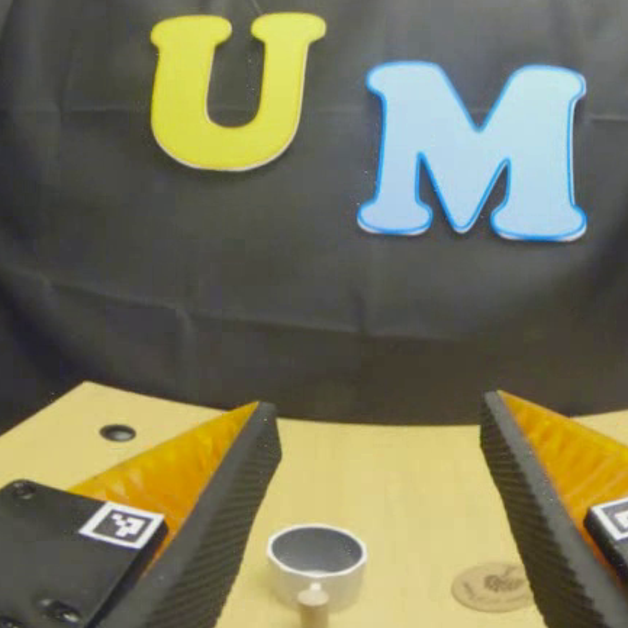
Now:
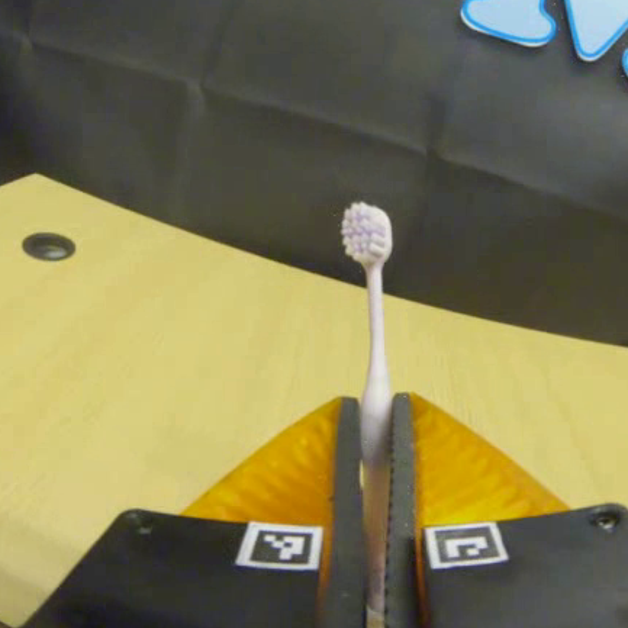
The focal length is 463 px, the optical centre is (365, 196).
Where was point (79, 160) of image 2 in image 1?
[112, 369]
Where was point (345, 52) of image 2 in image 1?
[281, 270]
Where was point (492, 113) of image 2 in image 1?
[395, 291]
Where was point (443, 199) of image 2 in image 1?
[381, 356]
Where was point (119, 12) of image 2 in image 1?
[113, 257]
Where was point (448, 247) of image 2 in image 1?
[396, 385]
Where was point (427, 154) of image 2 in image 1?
[359, 333]
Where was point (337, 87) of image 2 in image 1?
[282, 295]
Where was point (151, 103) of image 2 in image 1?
[158, 322]
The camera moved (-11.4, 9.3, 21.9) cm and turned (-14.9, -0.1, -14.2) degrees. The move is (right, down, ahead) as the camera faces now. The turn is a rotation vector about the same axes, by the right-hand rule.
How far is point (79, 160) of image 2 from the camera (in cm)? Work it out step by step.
In image 1: (112, 369)
Lens distortion: too large to triangulate
Estimated depth ≈ 55.8 cm
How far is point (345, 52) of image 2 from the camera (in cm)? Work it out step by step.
In image 1: (281, 270)
Lens distortion: too large to triangulate
Estimated depth ≈ 49.5 cm
